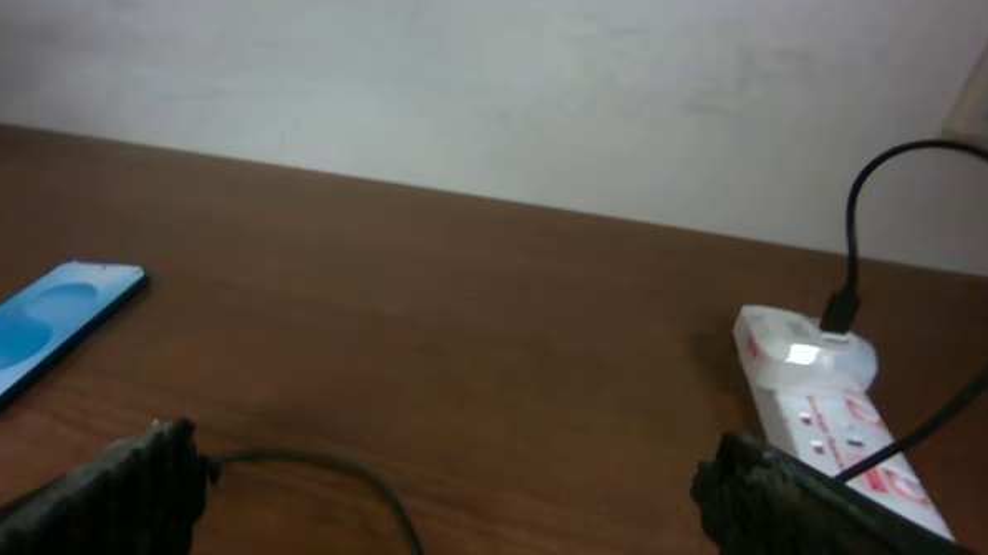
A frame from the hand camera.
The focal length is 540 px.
> does the tool need to go right to center on the white adapter
Return a boolean.
true
> how far do the fingers have to go forward to get to the white adapter
7.8 inches
